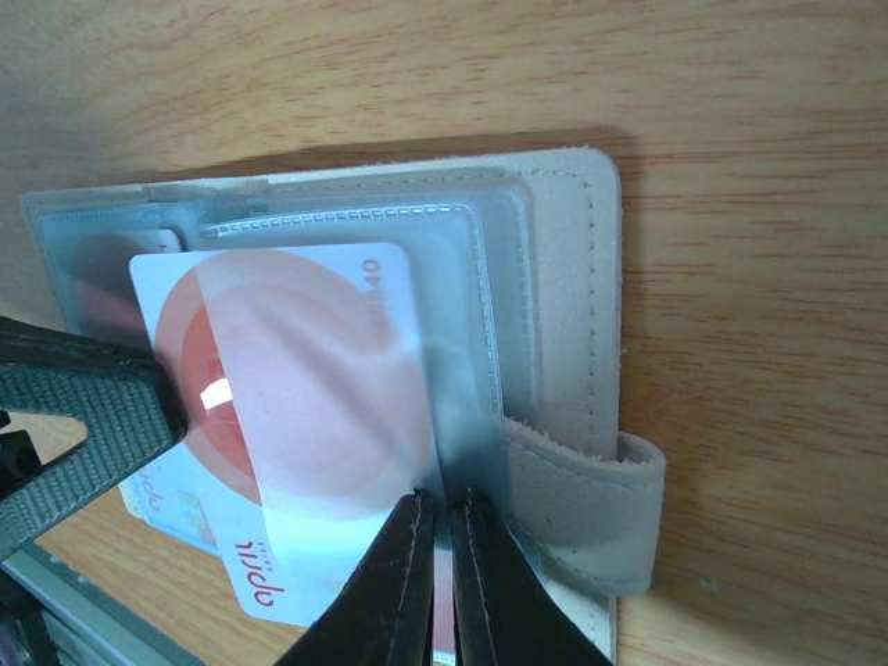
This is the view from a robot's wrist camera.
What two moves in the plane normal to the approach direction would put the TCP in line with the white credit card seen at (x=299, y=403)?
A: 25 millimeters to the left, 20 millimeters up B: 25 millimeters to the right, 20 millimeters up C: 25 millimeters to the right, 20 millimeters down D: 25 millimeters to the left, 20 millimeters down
A
